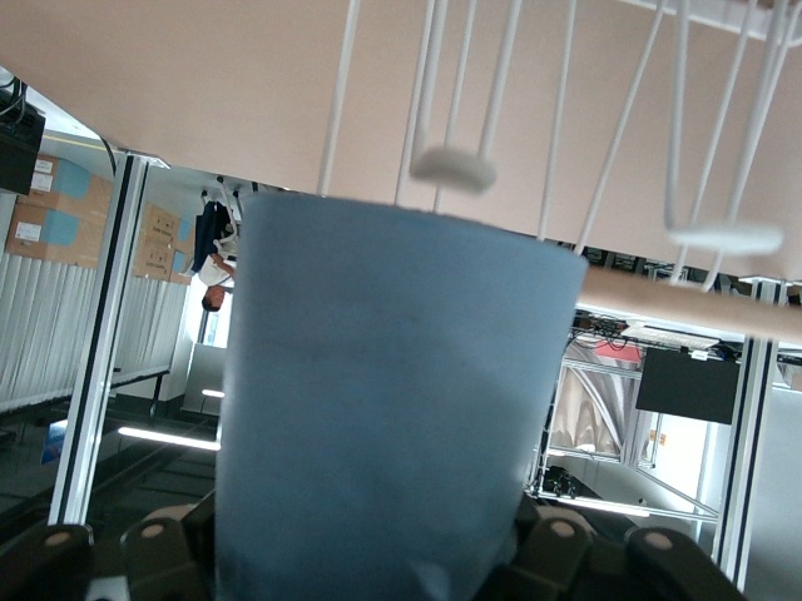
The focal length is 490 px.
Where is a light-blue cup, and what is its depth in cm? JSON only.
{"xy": [396, 344], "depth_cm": 8.2}
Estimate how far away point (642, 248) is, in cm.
81.0
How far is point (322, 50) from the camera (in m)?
0.372
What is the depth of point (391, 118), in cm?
47.4
